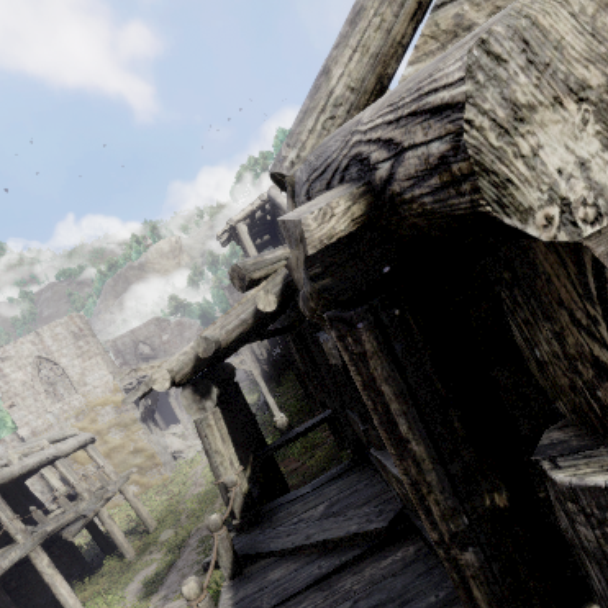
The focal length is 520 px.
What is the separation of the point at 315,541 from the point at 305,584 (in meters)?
0.66

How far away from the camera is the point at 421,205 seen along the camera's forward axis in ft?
4.44

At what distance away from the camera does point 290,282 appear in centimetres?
782

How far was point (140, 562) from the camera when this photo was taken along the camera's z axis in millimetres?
16765

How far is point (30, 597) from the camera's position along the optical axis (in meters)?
16.3

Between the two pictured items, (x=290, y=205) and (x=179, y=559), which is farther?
(x=179, y=559)

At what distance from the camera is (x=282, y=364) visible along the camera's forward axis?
53.8 meters

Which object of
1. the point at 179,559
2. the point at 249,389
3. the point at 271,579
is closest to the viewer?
the point at 271,579

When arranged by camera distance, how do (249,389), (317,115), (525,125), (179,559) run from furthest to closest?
(249,389), (179,559), (317,115), (525,125)

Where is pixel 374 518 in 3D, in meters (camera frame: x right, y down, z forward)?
(0.73, 2.22, 5.10)

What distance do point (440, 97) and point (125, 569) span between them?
67.5 feet

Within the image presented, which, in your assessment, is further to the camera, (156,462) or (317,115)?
(156,462)

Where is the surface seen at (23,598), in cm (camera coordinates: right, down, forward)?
(-911, 961, 1600)

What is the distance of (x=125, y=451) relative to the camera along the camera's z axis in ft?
99.9

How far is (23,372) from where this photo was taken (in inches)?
1201

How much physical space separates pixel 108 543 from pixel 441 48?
23.5 m

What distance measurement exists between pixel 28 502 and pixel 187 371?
1577 cm

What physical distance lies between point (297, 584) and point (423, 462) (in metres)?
2.87

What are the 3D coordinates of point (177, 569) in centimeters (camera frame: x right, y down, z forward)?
(-359, 757, 1399)

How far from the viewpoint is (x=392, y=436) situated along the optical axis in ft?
9.71

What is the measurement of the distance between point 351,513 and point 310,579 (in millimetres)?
1003

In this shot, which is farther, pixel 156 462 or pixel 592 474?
pixel 156 462

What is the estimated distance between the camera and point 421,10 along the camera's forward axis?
3730 mm
